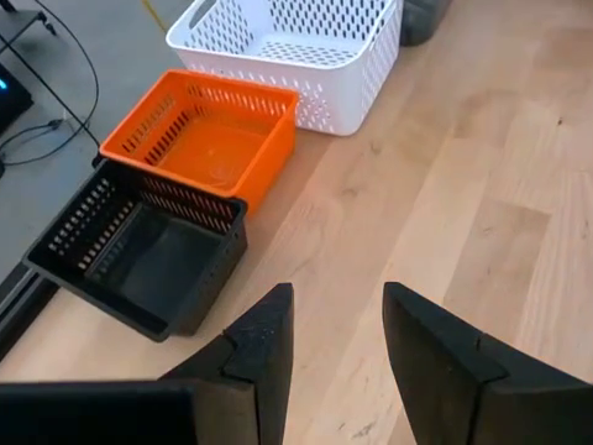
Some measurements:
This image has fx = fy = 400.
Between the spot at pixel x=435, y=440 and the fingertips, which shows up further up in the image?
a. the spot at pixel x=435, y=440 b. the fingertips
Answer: b
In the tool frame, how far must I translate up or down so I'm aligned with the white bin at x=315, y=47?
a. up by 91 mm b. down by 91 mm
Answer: a
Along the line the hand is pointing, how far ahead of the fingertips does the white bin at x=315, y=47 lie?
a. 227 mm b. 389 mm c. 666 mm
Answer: b
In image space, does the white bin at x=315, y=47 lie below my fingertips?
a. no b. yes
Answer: a
